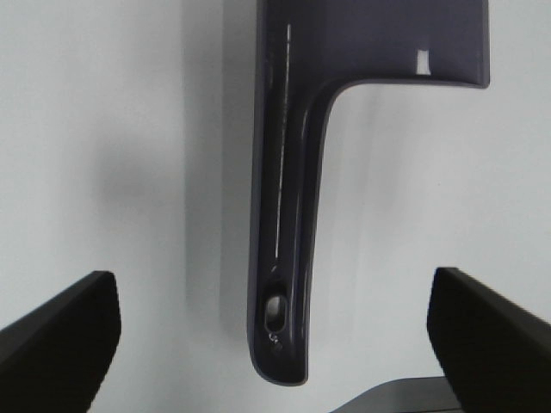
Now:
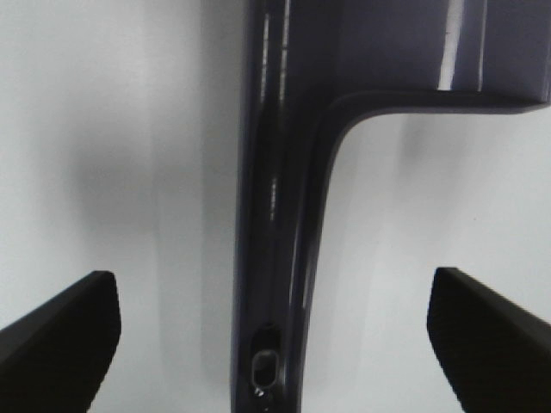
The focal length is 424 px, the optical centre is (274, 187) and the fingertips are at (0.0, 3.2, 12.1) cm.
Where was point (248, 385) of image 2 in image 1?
[261, 330]
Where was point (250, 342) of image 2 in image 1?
[261, 290]
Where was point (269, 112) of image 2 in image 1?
[276, 92]
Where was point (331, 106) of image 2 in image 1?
[320, 87]
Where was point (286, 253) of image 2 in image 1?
[288, 212]
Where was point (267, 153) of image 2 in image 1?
[274, 127]
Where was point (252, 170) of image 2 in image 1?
[261, 141]
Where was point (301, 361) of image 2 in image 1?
[304, 311]
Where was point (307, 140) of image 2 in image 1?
[306, 117]
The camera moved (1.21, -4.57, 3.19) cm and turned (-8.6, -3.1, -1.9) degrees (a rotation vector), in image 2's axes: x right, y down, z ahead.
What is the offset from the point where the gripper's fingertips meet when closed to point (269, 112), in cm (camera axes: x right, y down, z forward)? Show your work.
Same point in image 1: (276, 92)
Lens distortion: small
With the camera's turn undone = (276, 92) rotated by (8.6, 3.1, 1.9) degrees = (304, 23)
Disparity in y = 23 - 112 = -89 px
Pixels from centre = 23 - 187 = -164 px
Depth = (focal length * move down - pixels from centre * move ahead) / disparity = (424 * (-4.57) - (-164) * 3.19) / (-89) = (-1937.68 - (-523.16)) / (-89) = -1414.52 / (-89) = 15.9 cm
Right of the camera = (x - centre x) * depth / focal length = (269 - 274) * 15.9 / 424 = -0.2 cm
Down from the camera = (y - centre y) * depth / focal length = (112 - 187) * 15.9 / 424 = -2.8 cm
From the fingertips = (right, down, depth) - fingertips = (-0.2, -2.8, 15.9) - (0.0, 3.2, 12.1) = (-0.2, -6.0, 3.8) cm
Between the fingers? no
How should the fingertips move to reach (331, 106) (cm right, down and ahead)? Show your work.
Same point in image 1: (320, 87)
Lens distortion: small
With the camera's turn undone = (320, 87) rotated by (8.6, 3.1, 1.9) degrees = (351, 18)
Disparity in y = 18 - 106 = -88 px
Pixels from centre = 18 - 187 = -169 px
Depth = (focal length * move down - pixels from centre * move ahead) / disparity = (424 * (-4.57) - (-169) * 3.19) / (-88) = (-1937.68 - (-539.11)) / (-88) = -1398.57 / (-88) = 15.9 cm
Right of the camera = (x - centre x) * depth / focal length = (331 - 274) * 15.9 / 424 = 2.1 cm
Down from the camera = (y - centre y) * depth / focal length = (106 - 187) * 15.9 / 424 = -3.0 cm
From the fingertips = (right, down, depth) - fingertips = (2.1, -3.0, 15.9) - (0.0, 3.2, 12.1) = (2.1, -6.2, 3.8) cm
Between the fingers? no
